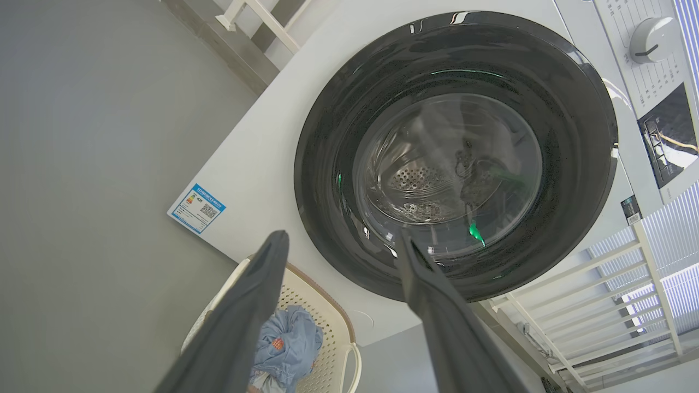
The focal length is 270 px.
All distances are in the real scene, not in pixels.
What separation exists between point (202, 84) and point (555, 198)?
3.156 ft

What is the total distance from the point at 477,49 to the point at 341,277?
1.494ft

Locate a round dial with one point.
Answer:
[650,39]

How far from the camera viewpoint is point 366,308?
2.013ft

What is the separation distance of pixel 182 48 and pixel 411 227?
3.192ft

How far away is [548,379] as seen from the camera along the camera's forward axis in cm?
205.3

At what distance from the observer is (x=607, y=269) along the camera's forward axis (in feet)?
5.095

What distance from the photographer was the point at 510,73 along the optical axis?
0.325m

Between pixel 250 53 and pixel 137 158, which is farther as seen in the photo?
pixel 250 53

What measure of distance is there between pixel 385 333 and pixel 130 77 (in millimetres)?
899

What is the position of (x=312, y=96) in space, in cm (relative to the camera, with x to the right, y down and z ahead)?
(-4.9, -13.0, 37.0)

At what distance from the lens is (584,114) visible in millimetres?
326

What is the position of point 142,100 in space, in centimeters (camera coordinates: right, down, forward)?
(-50.4, -22.4, 64.5)

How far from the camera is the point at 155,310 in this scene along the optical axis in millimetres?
424

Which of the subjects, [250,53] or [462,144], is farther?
[250,53]

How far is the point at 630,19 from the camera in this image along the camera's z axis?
1.008 ft

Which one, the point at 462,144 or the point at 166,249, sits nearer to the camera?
the point at 462,144

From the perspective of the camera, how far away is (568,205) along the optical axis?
1.302 feet
